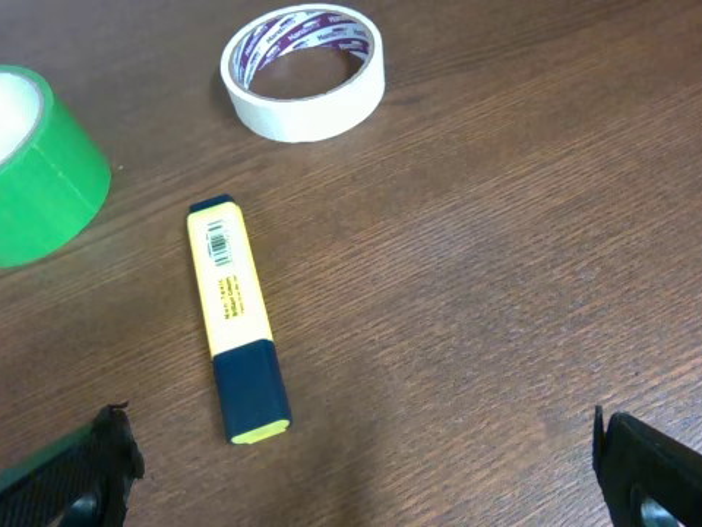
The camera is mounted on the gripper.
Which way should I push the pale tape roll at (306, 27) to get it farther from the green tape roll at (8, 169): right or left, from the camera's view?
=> Right
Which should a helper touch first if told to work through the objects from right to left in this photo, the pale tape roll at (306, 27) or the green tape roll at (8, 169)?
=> The pale tape roll
